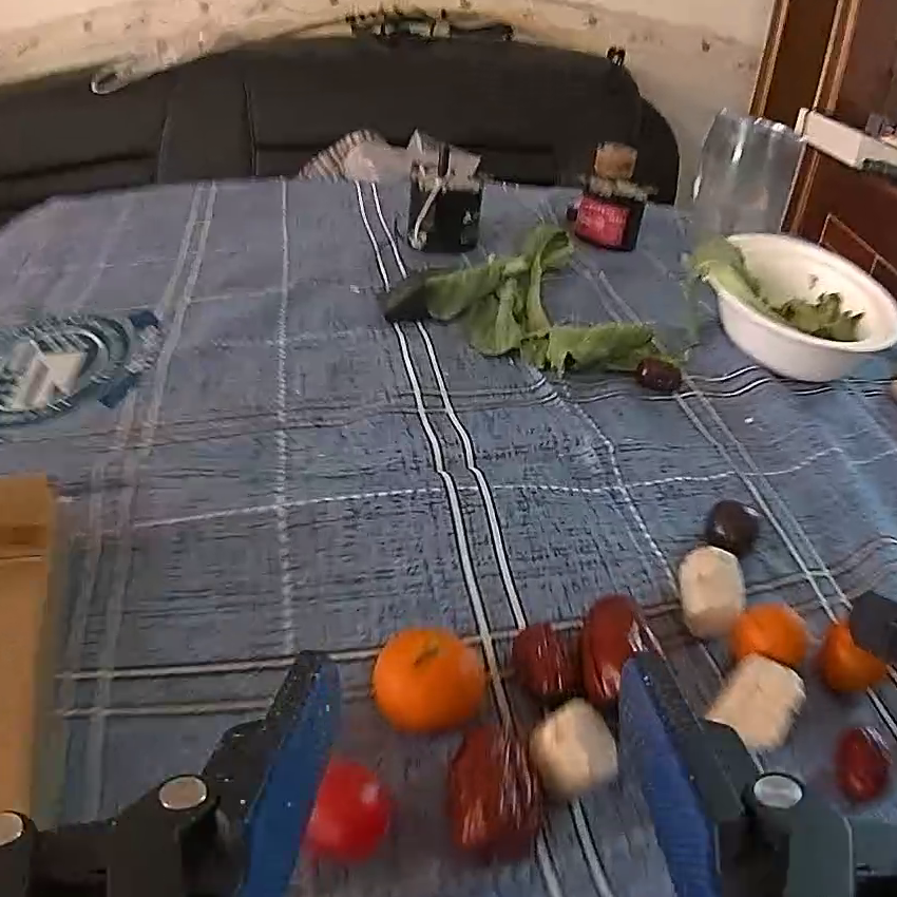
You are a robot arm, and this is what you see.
Operator: From the camera's view, would pushing the mandarin at 427,680 on its left side make it slide toward the white peeled chunk?
Robot: Yes
Operator: If this image had been mistakenly mirrored left-to-right, on which side of the wrinkled red date would the cherry tomato at 345,808 appear, left or right?
Robot: Right
Operator: Viewing this image upside down (turned, not mirrored), which side of the cherry tomato at 345,808 is the wrinkled red date on, right or left?
Robot: Left
Operator: Which way, right or left, would the white peeled chunk travel in the picture if someone kicked it straight at the mandarin at 427,680?
Robot: Left
